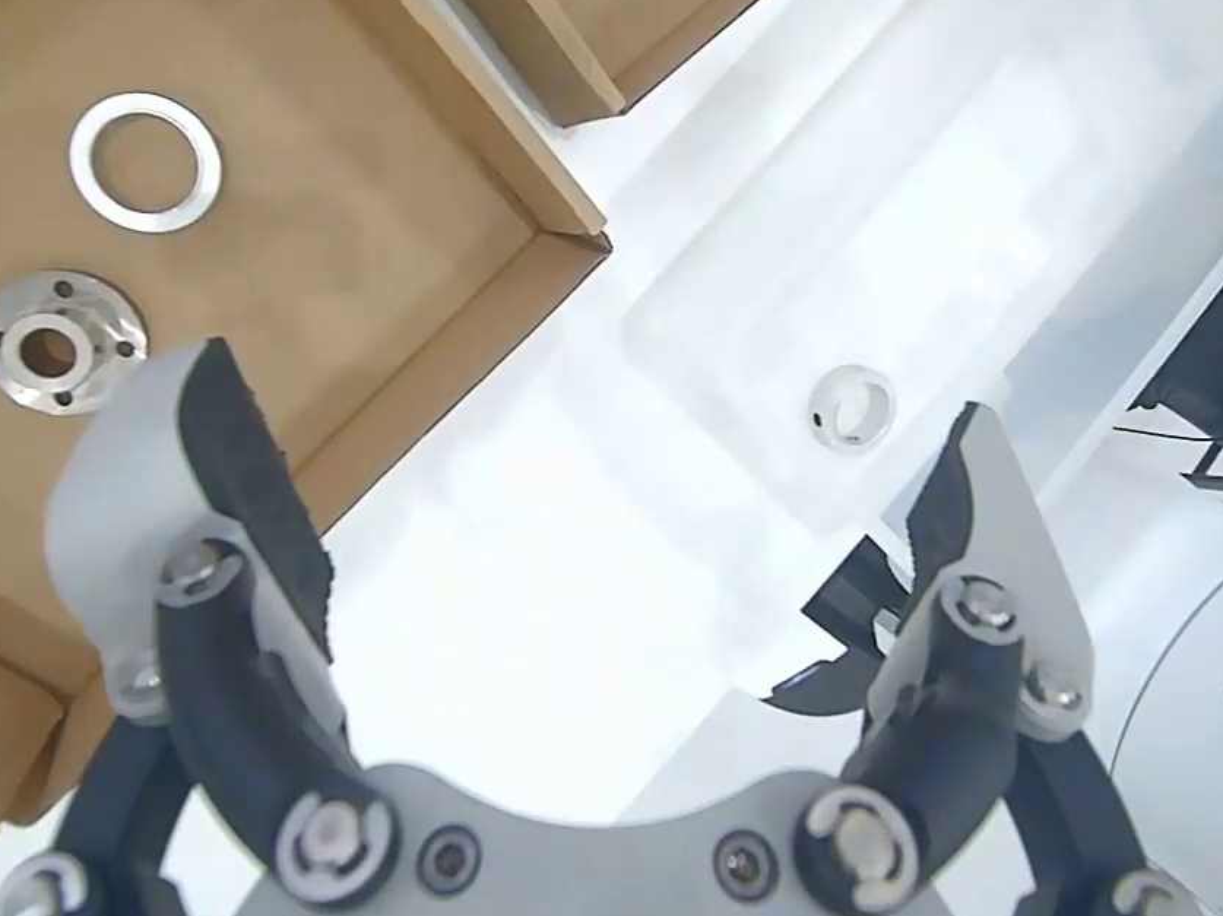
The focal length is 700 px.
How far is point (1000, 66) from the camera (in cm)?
37.9
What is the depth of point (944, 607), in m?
0.08
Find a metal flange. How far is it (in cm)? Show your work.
Pixel: (63, 323)
Opposite edges: (5, 394), (109, 283)
Apparent span = √((109 − 5)² + (394 − 283)²) = 152 px
True span ≈ 5.6 cm
Depth = focal length × true span ÷ apparent span = 700 × 5.6 ÷ 152 = 25.8 cm
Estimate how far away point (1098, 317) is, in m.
0.40
